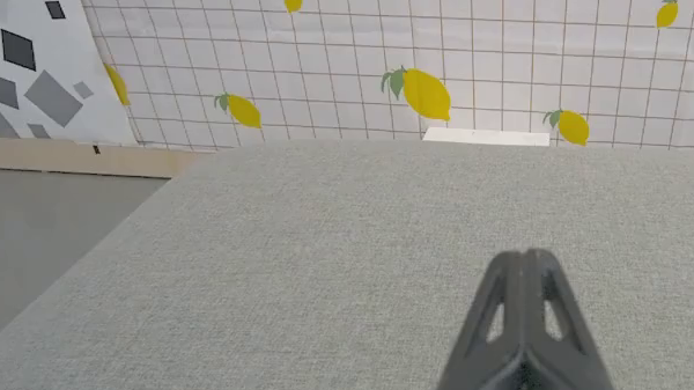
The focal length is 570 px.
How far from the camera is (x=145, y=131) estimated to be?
119.4 cm

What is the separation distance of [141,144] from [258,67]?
31.1 centimetres

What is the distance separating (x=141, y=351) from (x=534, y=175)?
26.7cm

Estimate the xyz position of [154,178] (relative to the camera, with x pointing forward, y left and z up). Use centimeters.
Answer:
(124.1, 36.3, 3.0)

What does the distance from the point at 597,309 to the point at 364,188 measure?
199mm

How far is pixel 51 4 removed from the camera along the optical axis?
43.47 inches

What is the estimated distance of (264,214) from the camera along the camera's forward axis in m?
0.408

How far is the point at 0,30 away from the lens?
1165 millimetres

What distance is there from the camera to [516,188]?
38.3 centimetres

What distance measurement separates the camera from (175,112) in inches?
45.23

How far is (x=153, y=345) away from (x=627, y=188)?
304mm

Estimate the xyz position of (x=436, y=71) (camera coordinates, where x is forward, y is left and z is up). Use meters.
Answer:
(0.943, -0.148, 0.207)

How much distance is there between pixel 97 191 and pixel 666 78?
1.084 m

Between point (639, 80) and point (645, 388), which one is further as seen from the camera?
point (639, 80)

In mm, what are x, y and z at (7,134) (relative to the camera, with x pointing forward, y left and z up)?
(1305, 647, 115)

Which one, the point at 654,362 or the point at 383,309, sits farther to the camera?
the point at 383,309

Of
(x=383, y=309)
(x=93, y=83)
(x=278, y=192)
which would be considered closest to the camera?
(x=383, y=309)

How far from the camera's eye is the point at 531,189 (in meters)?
0.380

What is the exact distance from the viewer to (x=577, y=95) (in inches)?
34.72

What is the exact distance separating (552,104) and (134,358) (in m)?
0.776

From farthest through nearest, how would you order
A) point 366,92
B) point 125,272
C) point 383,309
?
point 366,92 → point 125,272 → point 383,309

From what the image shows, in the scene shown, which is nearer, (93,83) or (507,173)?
(507,173)

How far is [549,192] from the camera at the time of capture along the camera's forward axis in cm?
37.1
